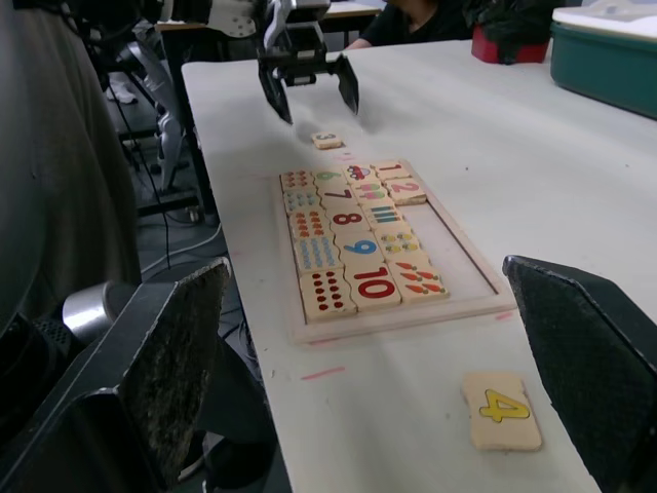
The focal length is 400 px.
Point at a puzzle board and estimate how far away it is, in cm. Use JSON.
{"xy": [464, 288], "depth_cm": 23.8}
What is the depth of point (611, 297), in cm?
7.1
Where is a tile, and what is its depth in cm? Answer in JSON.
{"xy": [324, 290], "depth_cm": 23.8}
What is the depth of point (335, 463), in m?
0.162
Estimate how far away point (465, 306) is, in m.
0.227
